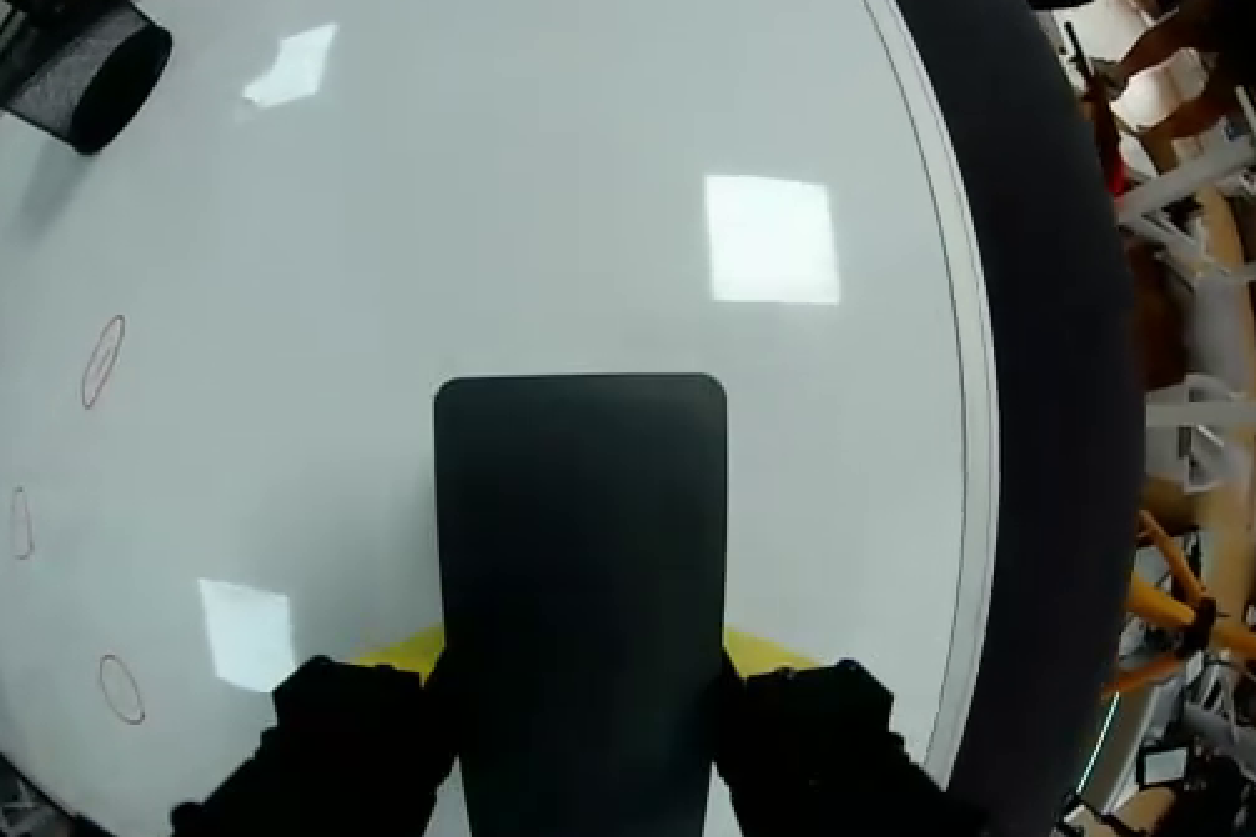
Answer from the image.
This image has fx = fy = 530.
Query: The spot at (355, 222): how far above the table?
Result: Approx. 0 mm
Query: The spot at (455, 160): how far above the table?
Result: Approx. 0 mm
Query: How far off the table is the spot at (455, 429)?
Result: Approx. 64 mm
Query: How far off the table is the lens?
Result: Approx. 147 mm
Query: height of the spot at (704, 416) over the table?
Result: Approx. 62 mm
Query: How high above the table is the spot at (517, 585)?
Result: Approx. 64 mm
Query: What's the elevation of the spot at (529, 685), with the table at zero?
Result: Approx. 64 mm
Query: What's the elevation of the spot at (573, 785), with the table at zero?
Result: Approx. 64 mm
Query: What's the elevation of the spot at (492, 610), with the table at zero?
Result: Approx. 64 mm
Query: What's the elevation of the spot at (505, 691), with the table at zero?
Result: Approx. 64 mm
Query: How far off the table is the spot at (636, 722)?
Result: Approx. 63 mm
